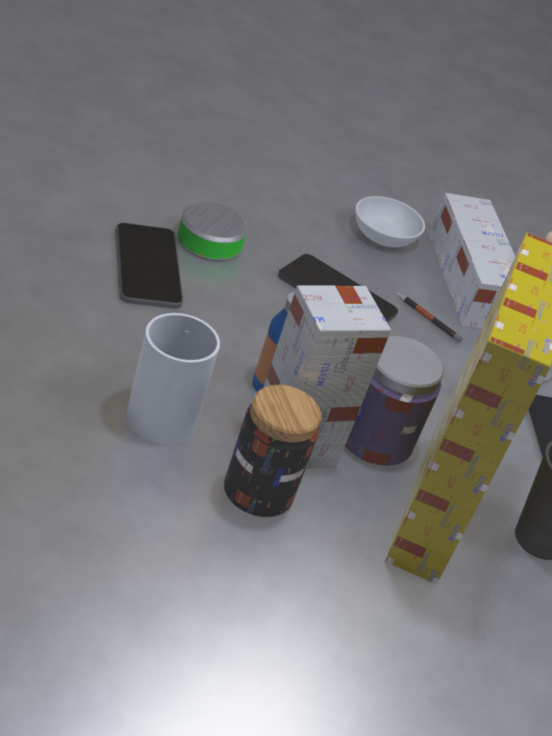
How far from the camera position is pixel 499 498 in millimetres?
1300

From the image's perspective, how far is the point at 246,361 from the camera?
4.491ft

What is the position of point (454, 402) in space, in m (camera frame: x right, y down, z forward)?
(0.169, 0.032, 1.141)

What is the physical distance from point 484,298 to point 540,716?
0.579m

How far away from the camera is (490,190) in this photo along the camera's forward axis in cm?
182.4

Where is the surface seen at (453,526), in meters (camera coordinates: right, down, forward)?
(0.167, 0.149, 1.132)

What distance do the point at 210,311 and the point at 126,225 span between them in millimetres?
173

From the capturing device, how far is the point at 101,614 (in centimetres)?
105.4

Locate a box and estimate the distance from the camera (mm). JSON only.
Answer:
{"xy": [330, 358], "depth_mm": 1155}

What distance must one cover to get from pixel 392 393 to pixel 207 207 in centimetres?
43.1

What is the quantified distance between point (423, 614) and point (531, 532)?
161 mm

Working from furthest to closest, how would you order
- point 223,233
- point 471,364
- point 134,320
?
point 223,233 → point 134,320 → point 471,364

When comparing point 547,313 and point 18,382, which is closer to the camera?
point 547,313

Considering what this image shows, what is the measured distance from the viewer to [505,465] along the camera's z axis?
134.5cm

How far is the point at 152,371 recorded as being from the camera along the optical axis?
1.181 meters

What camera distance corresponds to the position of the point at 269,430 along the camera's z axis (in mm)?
1118

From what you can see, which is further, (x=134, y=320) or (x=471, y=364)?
(x=134, y=320)

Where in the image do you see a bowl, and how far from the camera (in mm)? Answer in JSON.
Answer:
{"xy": [389, 221], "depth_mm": 1667}

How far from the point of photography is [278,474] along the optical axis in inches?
45.09
